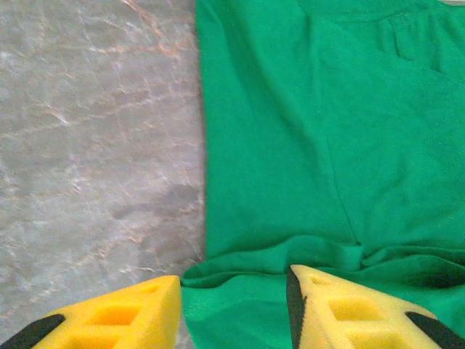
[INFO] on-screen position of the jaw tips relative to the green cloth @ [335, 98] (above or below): Below.
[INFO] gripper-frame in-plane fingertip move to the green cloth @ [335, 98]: 8 cm right and 3 cm up.
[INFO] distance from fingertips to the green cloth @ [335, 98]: 18 cm.
